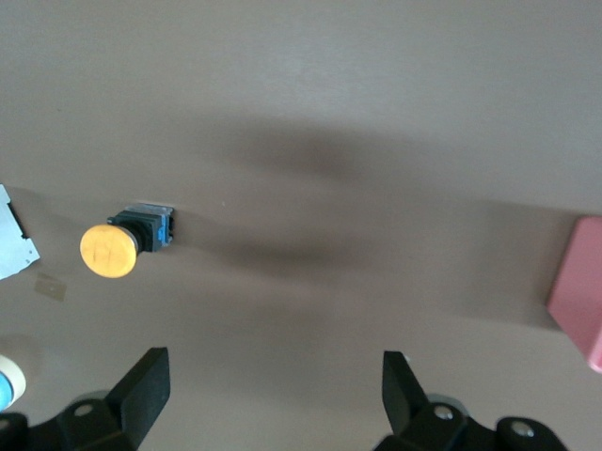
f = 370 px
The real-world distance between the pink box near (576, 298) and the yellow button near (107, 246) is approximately 0.359 meters.
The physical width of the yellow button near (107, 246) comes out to 0.039 meters.
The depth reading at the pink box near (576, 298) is 0.291 meters.
